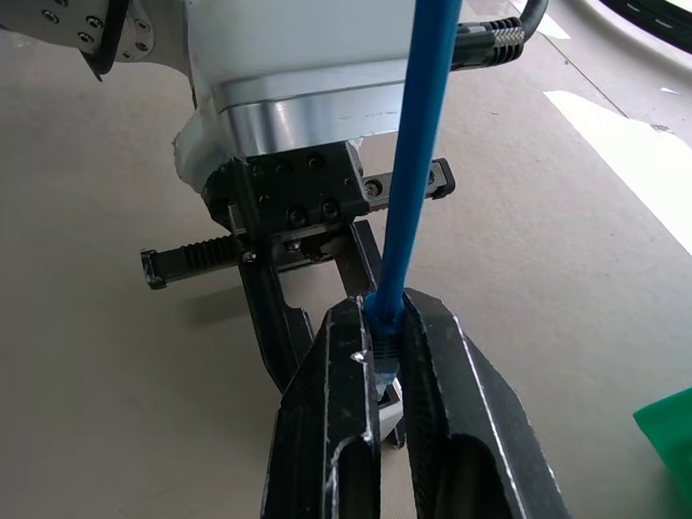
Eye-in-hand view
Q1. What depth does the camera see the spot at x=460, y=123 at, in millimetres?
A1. 239

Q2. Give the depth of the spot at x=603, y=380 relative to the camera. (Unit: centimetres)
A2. 15.5

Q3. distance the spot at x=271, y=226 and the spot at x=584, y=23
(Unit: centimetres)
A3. 34.7

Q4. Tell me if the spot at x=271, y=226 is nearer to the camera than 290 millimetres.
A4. yes

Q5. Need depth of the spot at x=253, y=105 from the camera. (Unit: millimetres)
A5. 91

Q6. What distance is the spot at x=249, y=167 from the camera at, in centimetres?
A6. 11.6

